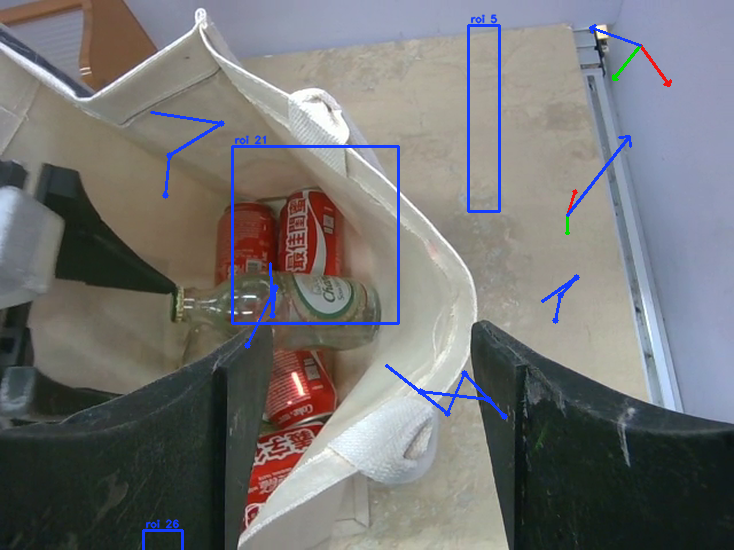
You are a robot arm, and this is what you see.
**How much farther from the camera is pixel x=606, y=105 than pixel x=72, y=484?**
19.5in

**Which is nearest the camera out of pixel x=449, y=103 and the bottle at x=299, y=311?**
the bottle at x=299, y=311

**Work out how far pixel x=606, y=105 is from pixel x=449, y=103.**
7.6in

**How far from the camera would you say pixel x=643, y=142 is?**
19.8in

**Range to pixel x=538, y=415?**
3.5in

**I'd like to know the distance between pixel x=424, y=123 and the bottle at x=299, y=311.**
12.4in

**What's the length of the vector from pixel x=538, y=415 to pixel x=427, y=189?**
17.8in

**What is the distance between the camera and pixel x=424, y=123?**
21.7in

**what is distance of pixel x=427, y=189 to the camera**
20.4in

